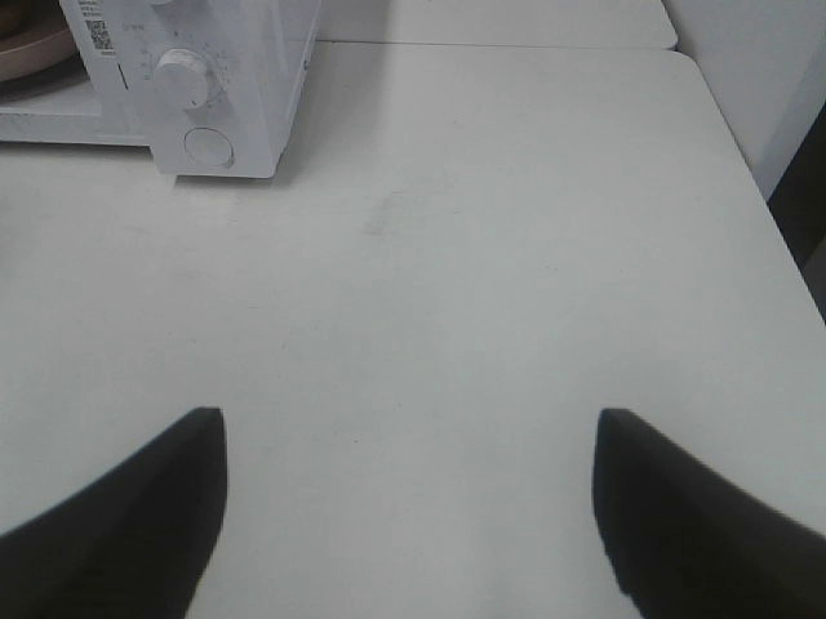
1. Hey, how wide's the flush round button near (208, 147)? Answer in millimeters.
Roughly 37 millimeters.
